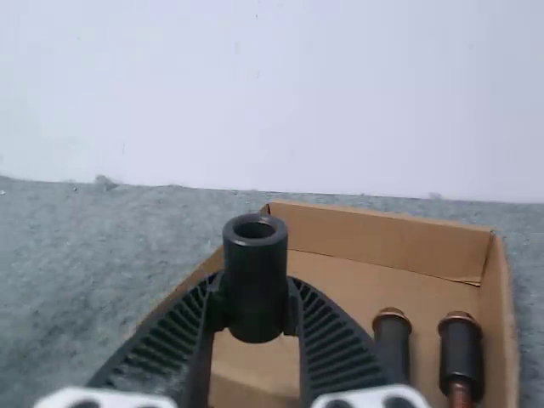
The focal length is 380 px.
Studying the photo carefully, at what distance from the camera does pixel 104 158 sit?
0.484 metres

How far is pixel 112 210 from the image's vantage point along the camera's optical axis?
1.371ft

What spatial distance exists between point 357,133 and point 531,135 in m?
0.145

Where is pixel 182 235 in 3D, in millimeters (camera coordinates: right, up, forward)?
(-89, -28, 347)

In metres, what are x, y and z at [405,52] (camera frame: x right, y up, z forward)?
(0.106, 0.130, 0.328)

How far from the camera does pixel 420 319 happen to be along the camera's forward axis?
22.1 cm

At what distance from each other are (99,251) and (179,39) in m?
0.220

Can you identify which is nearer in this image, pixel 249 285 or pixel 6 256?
pixel 249 285

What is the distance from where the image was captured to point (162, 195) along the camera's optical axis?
445 mm

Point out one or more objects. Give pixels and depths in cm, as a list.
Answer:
- black sleeve (253, 275): 10.5 cm
- white wall (272, 85): 37.6 cm

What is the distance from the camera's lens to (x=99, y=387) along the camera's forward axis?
2.88 inches

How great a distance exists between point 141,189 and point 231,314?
394mm

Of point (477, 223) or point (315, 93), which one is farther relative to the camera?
point (315, 93)

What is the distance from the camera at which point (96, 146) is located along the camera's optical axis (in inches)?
18.91

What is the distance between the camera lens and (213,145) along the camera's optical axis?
426 mm

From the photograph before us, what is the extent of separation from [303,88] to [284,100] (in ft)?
0.074

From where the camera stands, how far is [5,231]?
393 mm

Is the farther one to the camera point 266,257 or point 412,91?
point 412,91
